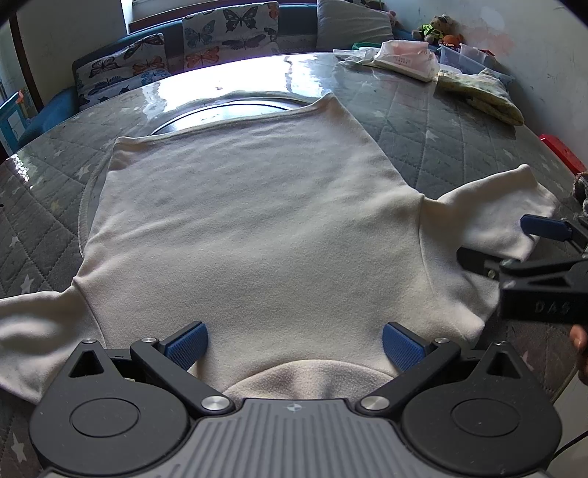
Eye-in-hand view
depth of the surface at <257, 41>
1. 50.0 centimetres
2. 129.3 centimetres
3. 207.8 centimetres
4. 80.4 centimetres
2
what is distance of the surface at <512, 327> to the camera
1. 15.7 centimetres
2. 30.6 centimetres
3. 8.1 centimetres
1
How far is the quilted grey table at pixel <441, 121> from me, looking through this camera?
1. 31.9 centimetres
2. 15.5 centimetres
1
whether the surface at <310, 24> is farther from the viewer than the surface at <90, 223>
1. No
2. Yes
2
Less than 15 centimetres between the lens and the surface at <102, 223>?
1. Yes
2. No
2
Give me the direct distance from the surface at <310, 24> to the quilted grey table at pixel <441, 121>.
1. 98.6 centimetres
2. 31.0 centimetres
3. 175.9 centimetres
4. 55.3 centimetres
3
